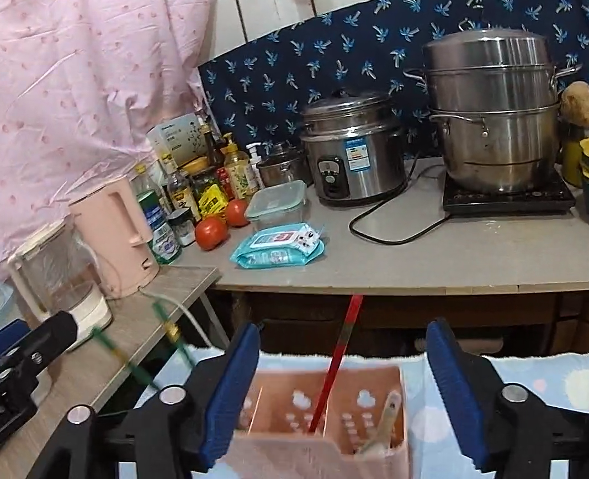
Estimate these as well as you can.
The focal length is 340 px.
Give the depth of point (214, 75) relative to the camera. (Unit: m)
1.149 meters

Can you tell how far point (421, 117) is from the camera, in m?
0.935 meters

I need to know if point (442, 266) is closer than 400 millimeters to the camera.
no

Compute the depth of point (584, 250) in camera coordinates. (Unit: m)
0.429 meters

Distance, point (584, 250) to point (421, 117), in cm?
64.9 centimeters

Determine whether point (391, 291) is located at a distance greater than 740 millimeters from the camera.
no

